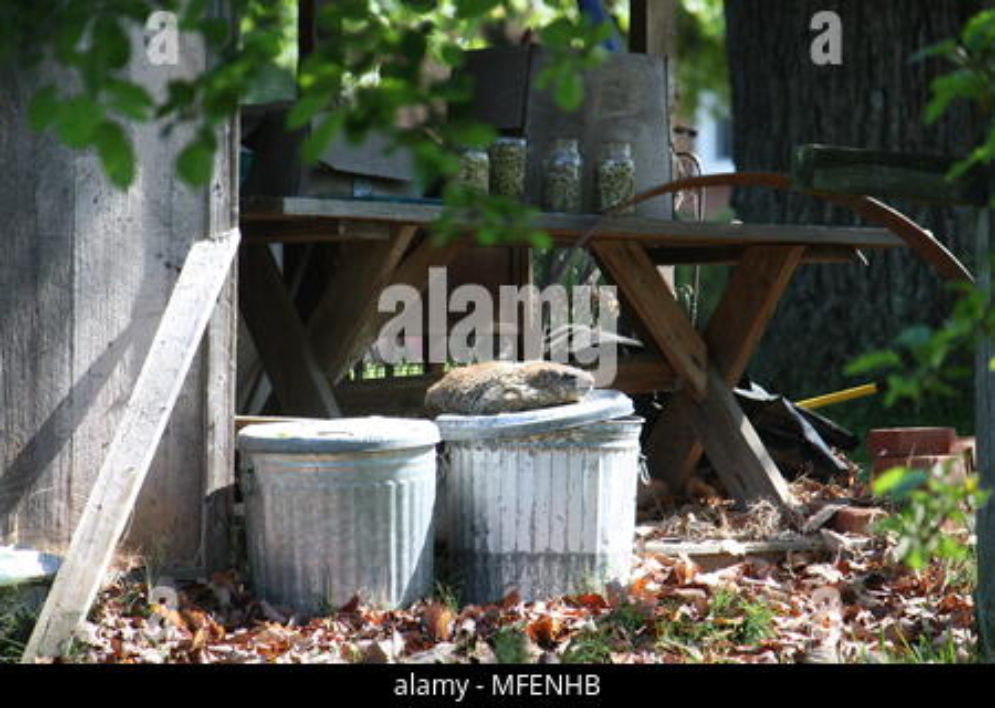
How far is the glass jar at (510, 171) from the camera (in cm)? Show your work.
Edges: (508, 136), (508, 197)
Physical size: about 20.3 cm
Apparent size = 197 - 136 = 61 px
Focal length: about 3030 px
Depth = focal length * physical size / apparent size = 3030 * 20.3 / 61 = 1008.3 cm
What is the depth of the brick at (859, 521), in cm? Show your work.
Edges: (833, 516), (878, 519)
Physical size: about 14.7 cm
Apparent size = sqrt((878 - 833)^2 + (519 - 516)^2) = 45 px
Depth = focal length * physical size / apparent size = 3030 * 14.7 / 45 = 989.8 cm
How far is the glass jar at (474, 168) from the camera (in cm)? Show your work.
Edges: (477, 148), (477, 191)
Physical size: about 13.6 cm
Apparent size = 191 - 148 = 43 px
Depth = focal length * physical size / apparent size = 3030 * 13.6 / 43 = 958.3 cm
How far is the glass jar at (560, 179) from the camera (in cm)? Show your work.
Edges: (564, 138), (562, 212)
Physical size: about 25.0 cm
Apparent size = sqrt((564 - 562)^2 + (212 - 138)^2) = 74 px
Depth = focal length * physical size / apparent size = 3030 * 25.0 / 74 = 1023.6 cm
